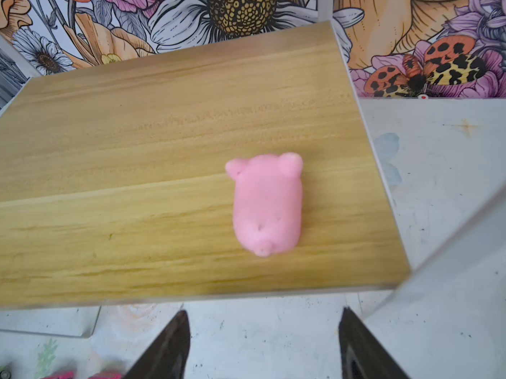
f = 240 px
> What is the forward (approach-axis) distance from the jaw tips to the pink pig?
18 millimetres
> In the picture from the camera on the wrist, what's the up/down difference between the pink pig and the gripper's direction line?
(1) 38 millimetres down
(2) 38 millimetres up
2
